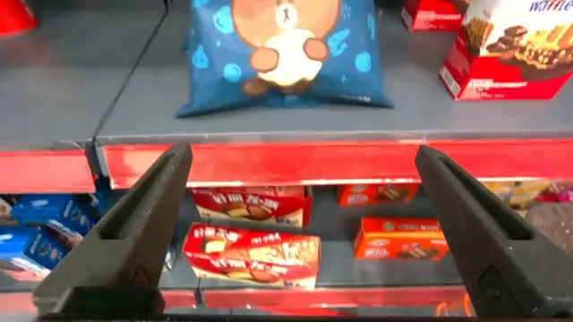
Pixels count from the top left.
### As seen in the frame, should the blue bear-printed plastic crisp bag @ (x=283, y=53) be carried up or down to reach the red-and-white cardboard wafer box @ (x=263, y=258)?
Down.

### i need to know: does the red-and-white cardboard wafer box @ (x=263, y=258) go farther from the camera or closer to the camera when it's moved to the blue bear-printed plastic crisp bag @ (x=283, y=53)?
Closer.

